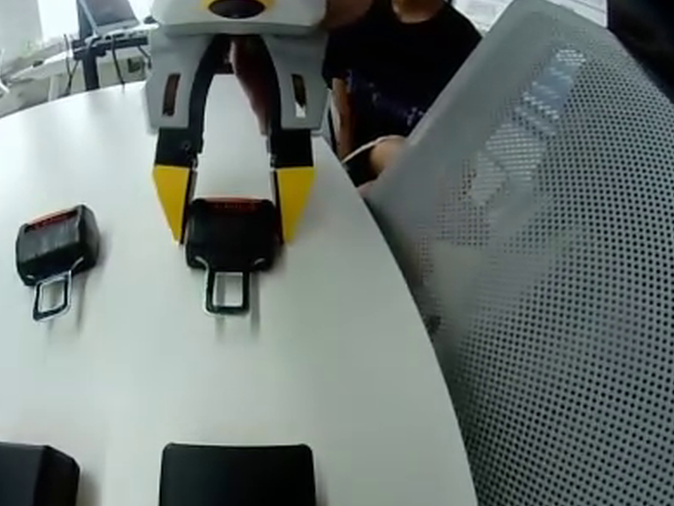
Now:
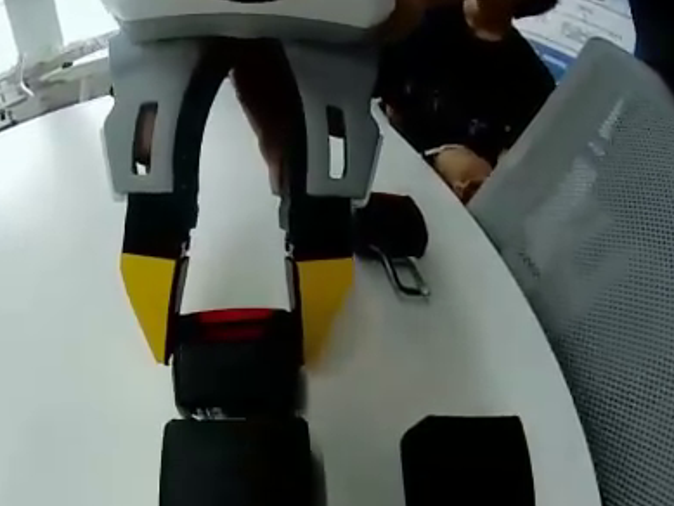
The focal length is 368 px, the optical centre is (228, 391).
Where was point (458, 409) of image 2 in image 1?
[266, 431]
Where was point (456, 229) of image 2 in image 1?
[338, 219]
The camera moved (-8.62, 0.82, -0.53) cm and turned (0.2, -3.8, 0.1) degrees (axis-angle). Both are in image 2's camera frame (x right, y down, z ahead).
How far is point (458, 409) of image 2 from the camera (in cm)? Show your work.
Match in image 1: (266, 431)
Lens distortion: too large to triangulate
Depth by eye ≈ 15.4 cm
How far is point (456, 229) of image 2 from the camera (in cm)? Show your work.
Match in image 1: (338, 219)
Lens distortion: too large to triangulate
Depth by eye ≈ 22.4 cm
